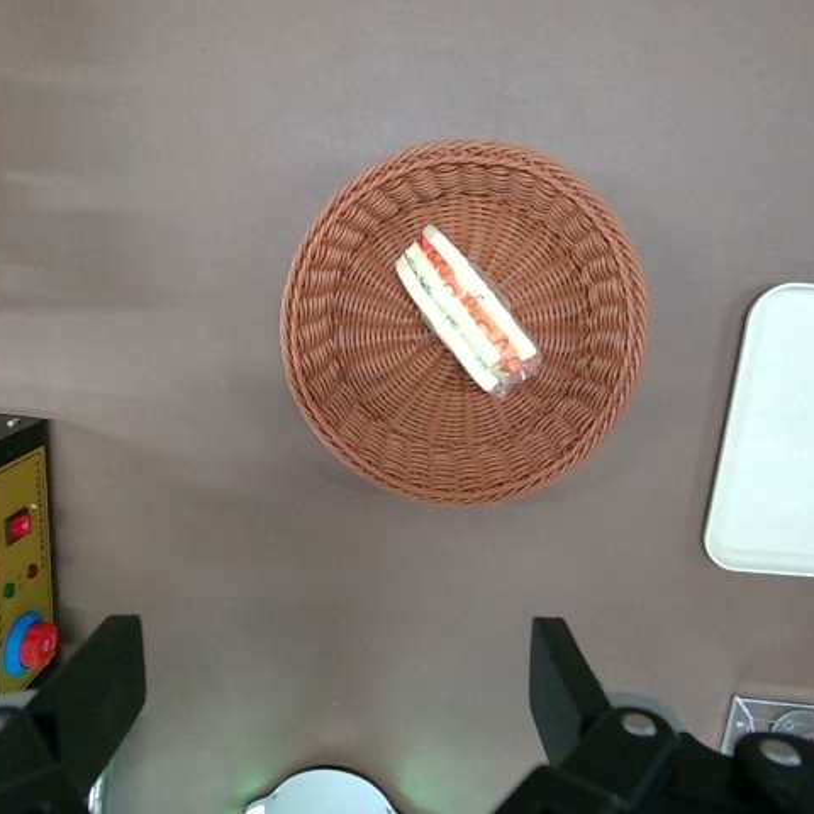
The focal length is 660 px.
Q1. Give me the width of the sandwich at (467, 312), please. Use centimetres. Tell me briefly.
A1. Around 5.0 cm, I'd say.

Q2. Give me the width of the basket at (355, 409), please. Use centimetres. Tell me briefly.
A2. Around 29.2 cm, I'd say.

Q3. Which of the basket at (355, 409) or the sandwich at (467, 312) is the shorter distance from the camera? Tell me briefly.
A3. The sandwich, by the look of it.

